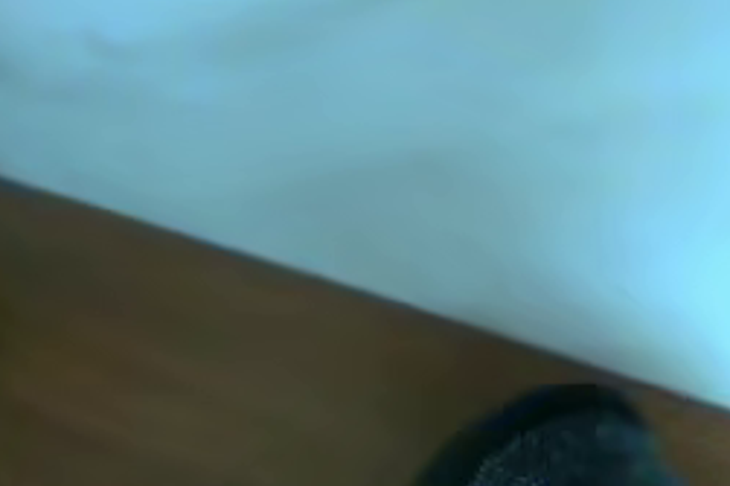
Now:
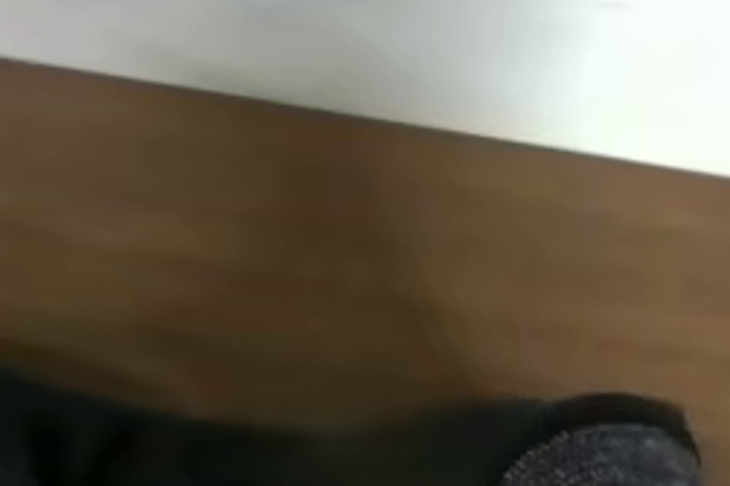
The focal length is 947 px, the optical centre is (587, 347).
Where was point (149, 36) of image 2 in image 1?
[398, 261]
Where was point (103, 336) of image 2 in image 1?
out of view
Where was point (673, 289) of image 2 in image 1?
out of view
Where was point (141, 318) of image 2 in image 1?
out of view
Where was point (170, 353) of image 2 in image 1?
out of view
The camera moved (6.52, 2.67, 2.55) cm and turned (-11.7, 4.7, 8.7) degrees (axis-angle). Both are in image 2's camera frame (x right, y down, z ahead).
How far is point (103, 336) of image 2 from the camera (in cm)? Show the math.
Same point in image 1: out of view, so can't triangulate
Depth by eye ≈ 50.7 cm
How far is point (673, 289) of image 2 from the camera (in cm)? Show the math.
Same point in image 1: out of view, so can't triangulate
Depth by eye ≈ 50.5 cm
